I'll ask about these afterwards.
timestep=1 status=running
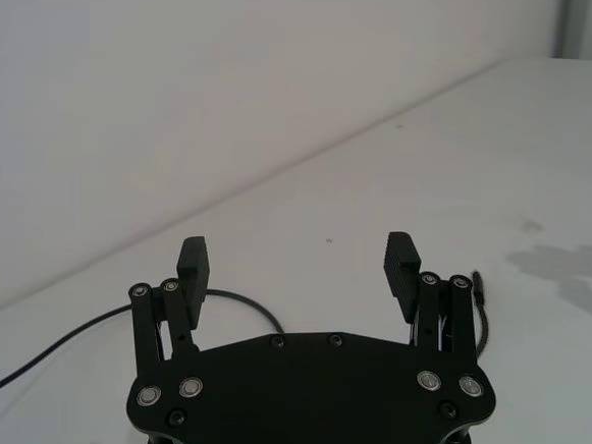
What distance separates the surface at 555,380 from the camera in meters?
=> 0.245 metres
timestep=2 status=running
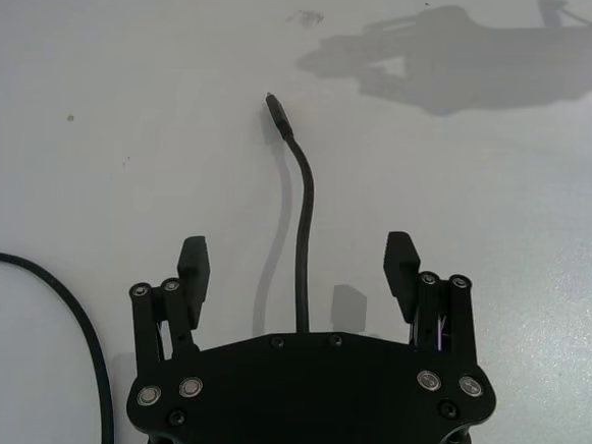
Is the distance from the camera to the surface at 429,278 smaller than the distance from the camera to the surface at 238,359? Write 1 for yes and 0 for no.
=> 0
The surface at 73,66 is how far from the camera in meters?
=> 0.275 metres
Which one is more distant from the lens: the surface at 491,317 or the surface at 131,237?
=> the surface at 131,237
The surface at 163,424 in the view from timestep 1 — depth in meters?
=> 0.091 metres
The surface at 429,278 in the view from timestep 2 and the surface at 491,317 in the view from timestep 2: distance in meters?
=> 0.058 metres
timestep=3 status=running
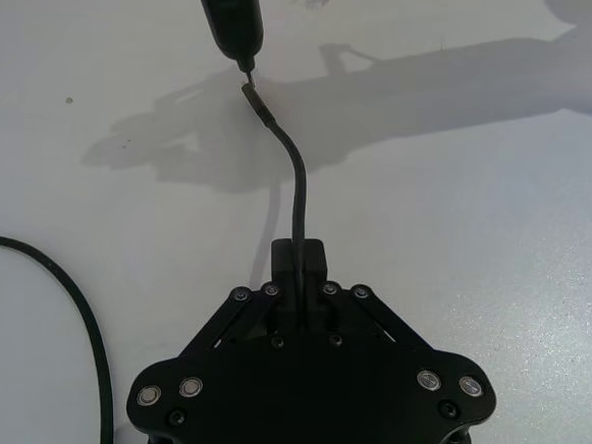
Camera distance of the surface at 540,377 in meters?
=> 0.165 metres
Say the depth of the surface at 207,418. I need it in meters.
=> 0.087 metres
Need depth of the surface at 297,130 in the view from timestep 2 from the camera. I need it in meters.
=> 0.234 metres
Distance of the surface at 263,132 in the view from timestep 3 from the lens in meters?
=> 0.227 metres
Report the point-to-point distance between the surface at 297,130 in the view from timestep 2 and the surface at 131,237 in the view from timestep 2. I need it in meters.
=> 0.110 metres
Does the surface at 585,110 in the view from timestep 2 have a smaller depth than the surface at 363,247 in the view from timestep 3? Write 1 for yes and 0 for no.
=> 0
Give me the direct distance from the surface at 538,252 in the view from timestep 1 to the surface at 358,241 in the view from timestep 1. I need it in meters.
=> 0.152 metres
